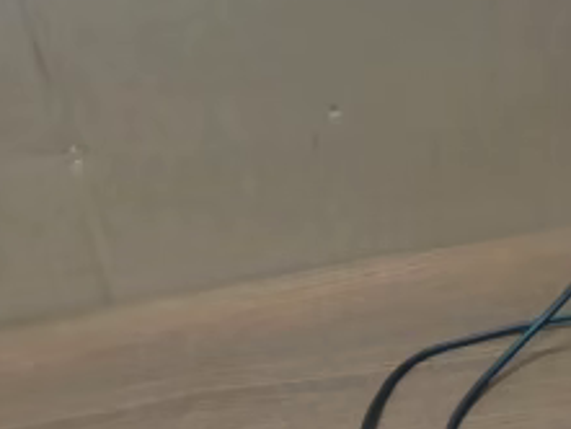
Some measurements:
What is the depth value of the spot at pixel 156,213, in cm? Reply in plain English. It's about 63.2 centimeters away.
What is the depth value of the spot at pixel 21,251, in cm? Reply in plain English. It's about 64.3 centimeters away.
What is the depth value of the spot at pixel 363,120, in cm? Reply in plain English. It's about 60.8 centimeters away.
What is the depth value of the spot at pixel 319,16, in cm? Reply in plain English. It's about 58.5 centimeters away.
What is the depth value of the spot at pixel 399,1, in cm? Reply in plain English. It's about 58.1 centimeters away.
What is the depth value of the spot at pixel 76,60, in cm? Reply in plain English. It's about 59.6 centimeters away.
